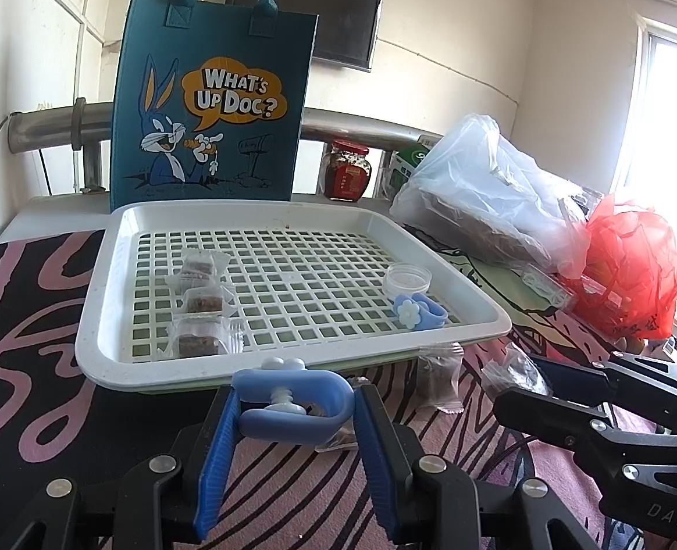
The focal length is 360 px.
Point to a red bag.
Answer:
(635, 269)

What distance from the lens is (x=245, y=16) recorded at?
36.8 centimetres

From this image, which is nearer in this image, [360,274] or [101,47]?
[360,274]

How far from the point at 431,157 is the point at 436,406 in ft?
1.393

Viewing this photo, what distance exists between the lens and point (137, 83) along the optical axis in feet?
1.108

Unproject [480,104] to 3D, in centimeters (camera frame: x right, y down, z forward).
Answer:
(97.1, -114.0, 207.2)

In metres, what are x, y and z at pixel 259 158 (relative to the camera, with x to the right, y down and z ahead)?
(-0.105, -0.162, 0.466)

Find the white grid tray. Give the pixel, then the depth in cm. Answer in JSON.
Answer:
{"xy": [292, 217], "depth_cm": 40.2}

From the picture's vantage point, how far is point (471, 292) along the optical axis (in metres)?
0.312

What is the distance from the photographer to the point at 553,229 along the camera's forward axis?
45.2cm

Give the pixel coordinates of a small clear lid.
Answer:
(408,279)

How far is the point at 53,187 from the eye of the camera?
53.7cm

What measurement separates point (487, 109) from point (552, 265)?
2.149 m

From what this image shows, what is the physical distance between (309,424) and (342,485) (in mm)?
75

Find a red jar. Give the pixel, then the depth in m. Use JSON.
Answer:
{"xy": [347, 170], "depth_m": 0.580}

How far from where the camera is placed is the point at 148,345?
191 millimetres

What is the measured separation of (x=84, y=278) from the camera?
0.811 feet

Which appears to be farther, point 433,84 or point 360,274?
point 433,84

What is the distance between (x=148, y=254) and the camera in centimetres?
28.6

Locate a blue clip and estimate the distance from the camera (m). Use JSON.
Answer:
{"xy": [292, 406], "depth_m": 0.112}

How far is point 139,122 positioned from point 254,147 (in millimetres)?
159

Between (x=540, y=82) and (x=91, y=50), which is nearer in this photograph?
(x=91, y=50)
